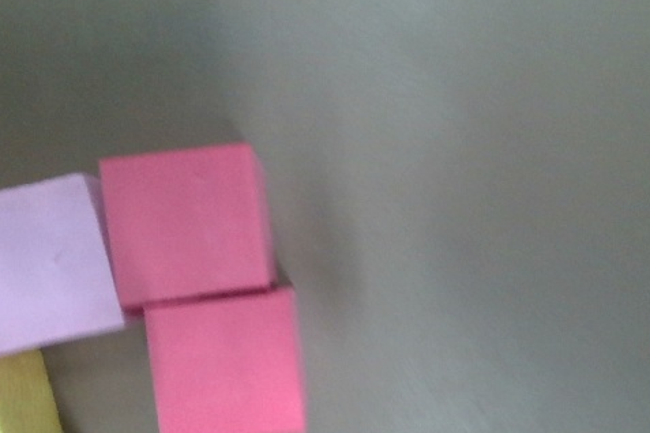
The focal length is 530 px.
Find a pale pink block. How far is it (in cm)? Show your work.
Pixel: (25, 245)
Endpoints: (14, 188), (46, 345)
Apparent span = sqrt((46 - 14)**2 + (345 - 188)**2) = 160 px
Physical span ~ 6.4 cm
Distance = focal length * physical span / apparent span = 530 * 6.4 / 160 = 21.2 cm
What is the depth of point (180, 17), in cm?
26.4
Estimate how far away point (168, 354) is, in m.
0.213
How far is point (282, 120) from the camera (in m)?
0.272
